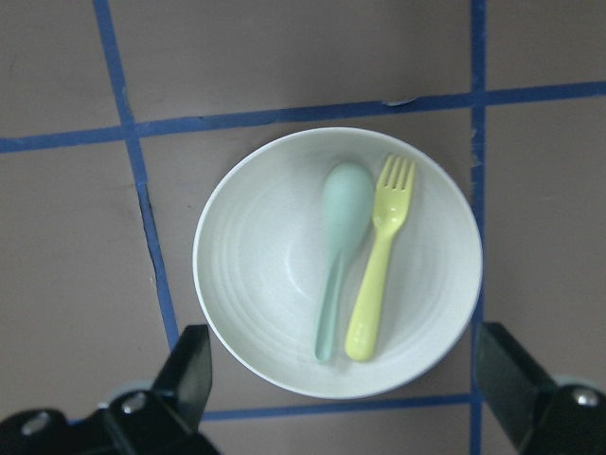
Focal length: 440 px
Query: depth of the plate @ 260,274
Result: The depth is 335 millimetres.
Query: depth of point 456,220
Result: The depth is 308 millimetres.
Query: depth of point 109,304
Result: The depth is 346 millimetres.
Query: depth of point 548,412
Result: The depth is 95 millimetres.
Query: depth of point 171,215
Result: The depth is 324 millimetres.
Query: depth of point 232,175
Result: The depth is 294 millimetres.
